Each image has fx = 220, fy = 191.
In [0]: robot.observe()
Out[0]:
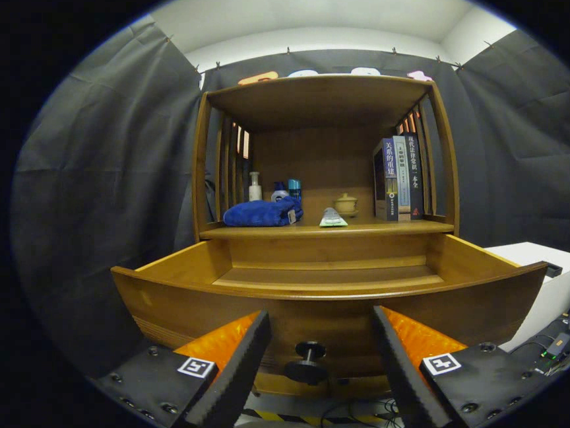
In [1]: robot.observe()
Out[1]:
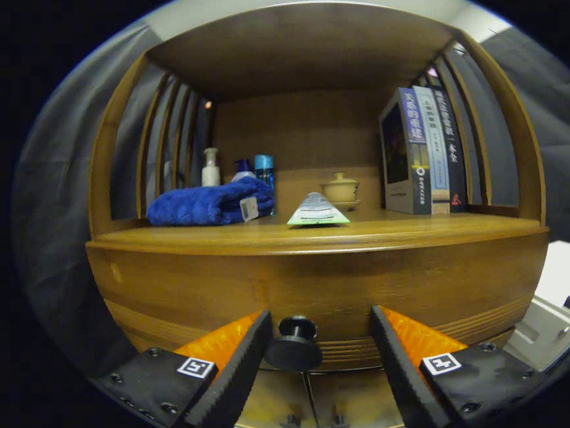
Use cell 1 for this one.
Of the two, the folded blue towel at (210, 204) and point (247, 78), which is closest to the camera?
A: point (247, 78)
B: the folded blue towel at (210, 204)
B
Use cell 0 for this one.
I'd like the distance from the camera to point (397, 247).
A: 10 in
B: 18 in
B
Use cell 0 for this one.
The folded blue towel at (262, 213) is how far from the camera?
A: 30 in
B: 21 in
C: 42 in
B
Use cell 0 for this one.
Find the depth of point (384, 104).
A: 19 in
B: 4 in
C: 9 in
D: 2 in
A
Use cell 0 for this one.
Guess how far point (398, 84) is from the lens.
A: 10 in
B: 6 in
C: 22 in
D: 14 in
D
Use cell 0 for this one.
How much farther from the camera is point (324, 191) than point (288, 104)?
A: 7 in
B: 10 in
B
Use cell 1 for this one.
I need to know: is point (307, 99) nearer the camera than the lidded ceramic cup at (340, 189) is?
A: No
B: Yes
A
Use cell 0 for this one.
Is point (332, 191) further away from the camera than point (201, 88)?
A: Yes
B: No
B
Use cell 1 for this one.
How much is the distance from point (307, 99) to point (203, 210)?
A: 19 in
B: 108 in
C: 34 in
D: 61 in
A
